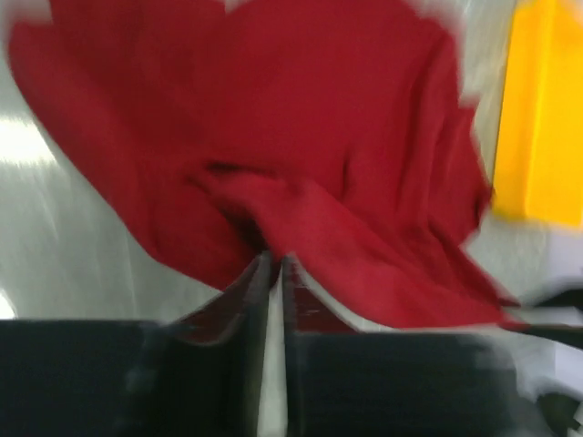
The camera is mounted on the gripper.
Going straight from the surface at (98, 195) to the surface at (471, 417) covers 296 mm.
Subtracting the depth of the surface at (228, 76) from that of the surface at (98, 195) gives -52 mm.
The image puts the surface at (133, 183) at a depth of 280 mm.
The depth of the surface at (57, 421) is 29 mm.
